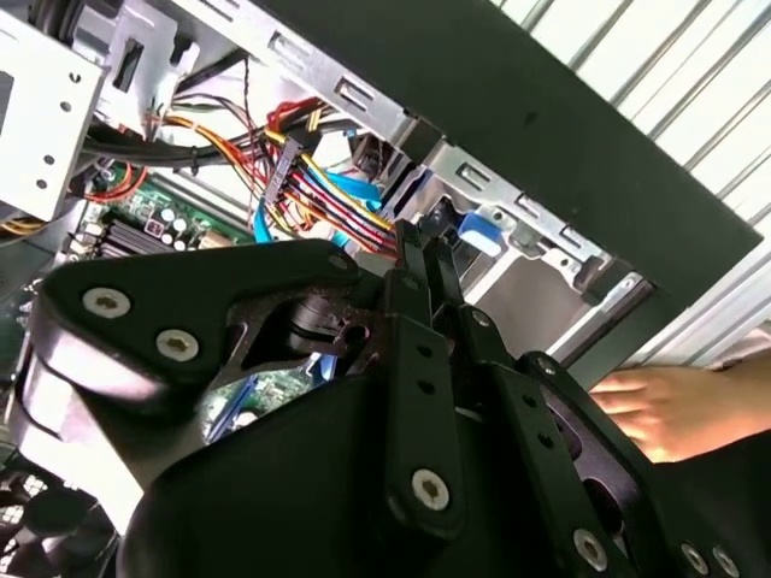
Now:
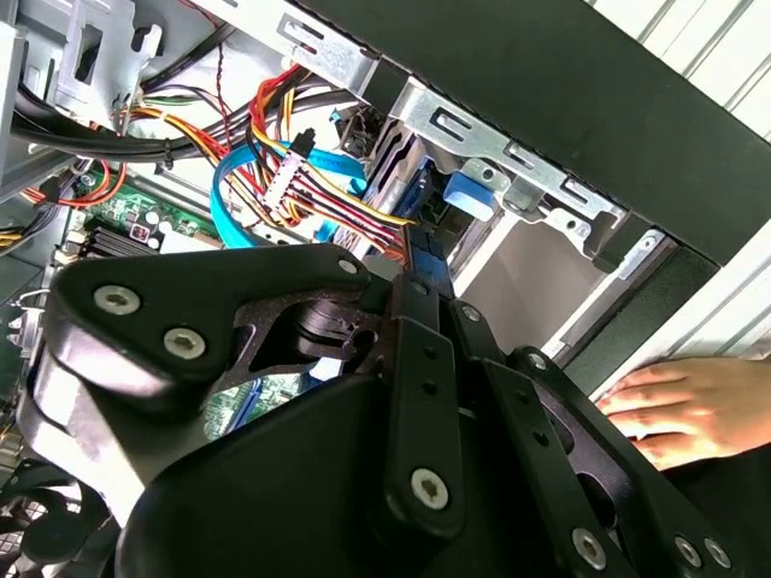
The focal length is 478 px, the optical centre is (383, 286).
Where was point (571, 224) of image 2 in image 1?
[564, 262]
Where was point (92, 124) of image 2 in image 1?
[120, 127]
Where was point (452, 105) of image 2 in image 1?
[476, 161]
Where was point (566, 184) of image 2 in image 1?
[564, 232]
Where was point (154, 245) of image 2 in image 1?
[168, 240]
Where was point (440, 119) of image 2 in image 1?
[464, 172]
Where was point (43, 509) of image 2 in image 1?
[41, 485]
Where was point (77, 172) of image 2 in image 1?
[100, 168]
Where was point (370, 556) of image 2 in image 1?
on the gripper
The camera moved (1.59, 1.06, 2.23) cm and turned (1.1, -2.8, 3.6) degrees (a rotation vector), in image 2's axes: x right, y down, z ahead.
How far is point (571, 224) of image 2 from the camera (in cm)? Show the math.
In image 1: (564, 262)
Lens distortion: small
Without the rotation = (564, 262) rotated by (-1.1, 2.8, -3.6) degrees = (589, 259)
Disparity in y = 259 − 224 = 35 px
Pixels from centre = 259 − 286 = -27 px
Depth = (focal length × move down − pixels from centre × move ahead) ÷ disparity = (478 × 1.06 − (-27) × 2.23) ÷ 35 = (506.68 − (-60.21)) ÷ 35 = 566.89 ÷ 35 = 16.2 cm
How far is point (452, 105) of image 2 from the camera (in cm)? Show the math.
In image 1: (476, 161)
Lens distortion: small
Without the rotation = (476, 161) rotated by (-1.1, 2.8, -3.6) degrees = (492, 163)
Disparity in y = 163 − 105 = 58 px
Pixels from centre = 163 − 286 = -123 px
Depth = (focal length × move down − pixels from centre × move ahead) ÷ disparity = (478 × 1.06 − (-123) × 2.23) ÷ 58 = (506.68 − (-274.29)) ÷ 58 = 780.97 ÷ 58 = 13.5 cm
